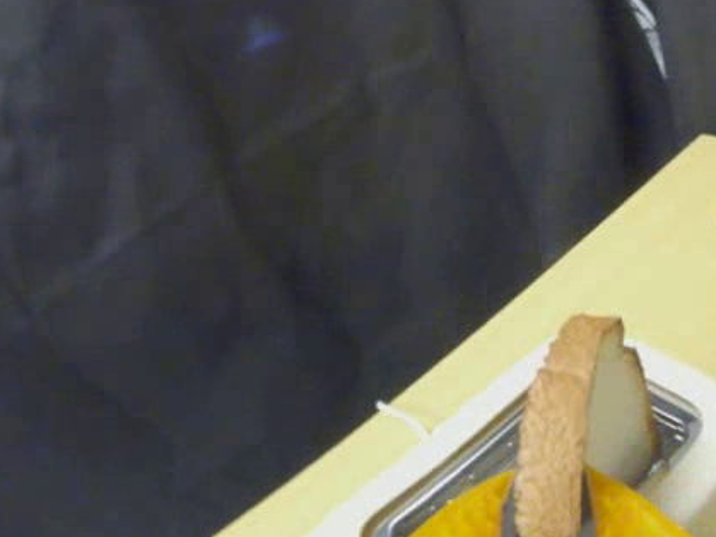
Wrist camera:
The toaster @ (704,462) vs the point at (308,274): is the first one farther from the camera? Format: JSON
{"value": false}
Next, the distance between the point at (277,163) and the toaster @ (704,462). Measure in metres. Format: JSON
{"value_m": 0.570}
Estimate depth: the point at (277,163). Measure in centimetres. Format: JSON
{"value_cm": 63.8}
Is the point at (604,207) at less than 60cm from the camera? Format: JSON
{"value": false}
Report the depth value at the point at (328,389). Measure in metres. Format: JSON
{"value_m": 0.761}
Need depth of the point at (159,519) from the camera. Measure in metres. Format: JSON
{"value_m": 0.748}
